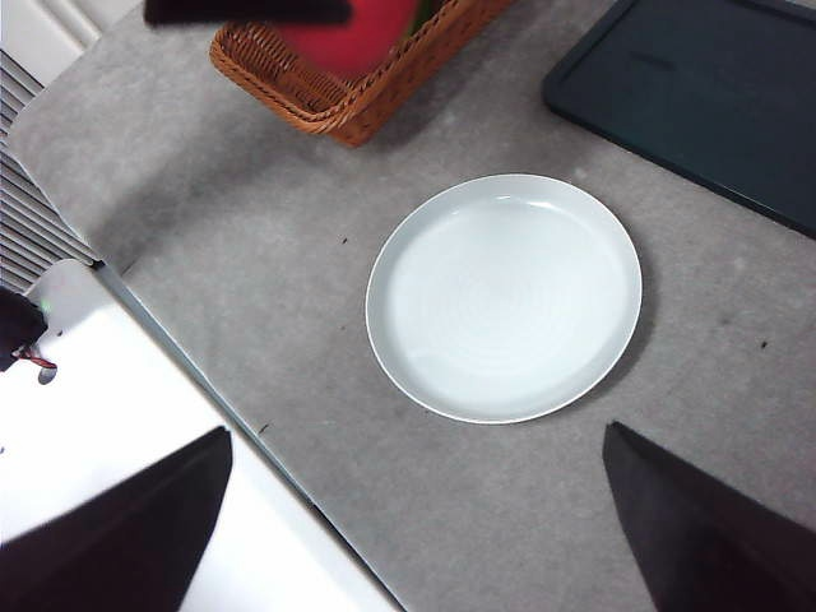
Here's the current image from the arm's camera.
Find: distance between gripper tips and the brown woven wicker basket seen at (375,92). Measure in mm.

375

How far does the hand need to go straight ahead to be even with the round white plate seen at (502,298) (mm)?

268

Are the gripper and the round white plate aligned to within 40 millimeters? Return a boolean.

False

